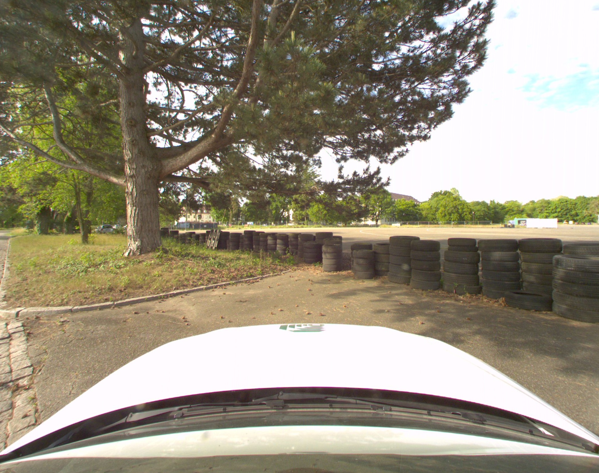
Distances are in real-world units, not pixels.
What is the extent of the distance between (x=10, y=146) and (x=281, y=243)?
1340 centimetres

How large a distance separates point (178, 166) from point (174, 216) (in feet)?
27.3

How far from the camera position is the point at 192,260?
8327mm

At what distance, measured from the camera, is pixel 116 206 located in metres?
20.6

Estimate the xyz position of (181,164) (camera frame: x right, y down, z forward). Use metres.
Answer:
(-3.84, -2.34, 8.85)

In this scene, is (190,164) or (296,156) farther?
(190,164)

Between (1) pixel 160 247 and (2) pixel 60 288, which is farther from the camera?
(1) pixel 160 247

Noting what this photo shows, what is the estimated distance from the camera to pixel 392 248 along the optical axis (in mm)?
7101

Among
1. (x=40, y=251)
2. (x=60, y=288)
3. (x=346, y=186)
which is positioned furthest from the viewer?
(x=40, y=251)

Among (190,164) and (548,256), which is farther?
(190,164)

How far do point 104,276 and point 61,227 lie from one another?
39.4 metres

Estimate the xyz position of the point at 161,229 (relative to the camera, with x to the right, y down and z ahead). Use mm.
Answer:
(-4549, -240, 9062)

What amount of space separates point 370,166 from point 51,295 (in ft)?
33.6

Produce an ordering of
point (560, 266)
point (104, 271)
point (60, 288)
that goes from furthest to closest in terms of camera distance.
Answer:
point (104, 271) > point (60, 288) > point (560, 266)

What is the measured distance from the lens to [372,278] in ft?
24.8

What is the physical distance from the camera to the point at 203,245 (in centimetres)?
1440

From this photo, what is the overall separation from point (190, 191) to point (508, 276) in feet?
46.9

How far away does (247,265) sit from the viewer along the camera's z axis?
839cm

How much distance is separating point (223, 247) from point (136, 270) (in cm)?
926

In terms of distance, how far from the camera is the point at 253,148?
435 centimetres

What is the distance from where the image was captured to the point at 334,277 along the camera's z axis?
7.64 m

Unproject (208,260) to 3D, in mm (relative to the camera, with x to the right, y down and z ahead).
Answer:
(-2639, 687, 8008)

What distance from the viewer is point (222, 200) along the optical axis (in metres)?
15.2
